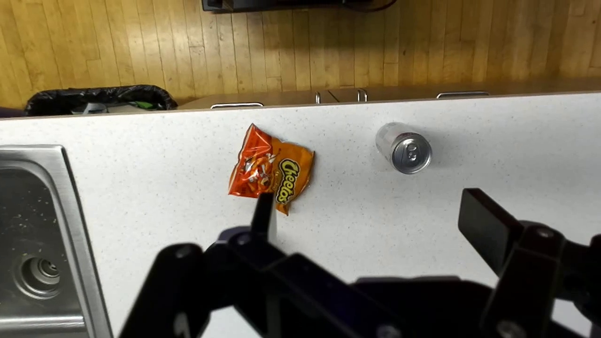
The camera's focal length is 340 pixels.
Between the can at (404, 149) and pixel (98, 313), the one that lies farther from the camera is pixel (98, 313).
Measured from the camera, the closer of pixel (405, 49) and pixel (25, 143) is pixel (25, 143).
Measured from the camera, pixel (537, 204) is 23.3 inches away.
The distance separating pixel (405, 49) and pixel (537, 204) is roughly 36.8 inches.
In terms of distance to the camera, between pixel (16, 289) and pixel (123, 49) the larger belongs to pixel (123, 49).
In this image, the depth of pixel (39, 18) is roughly 52.1 inches.
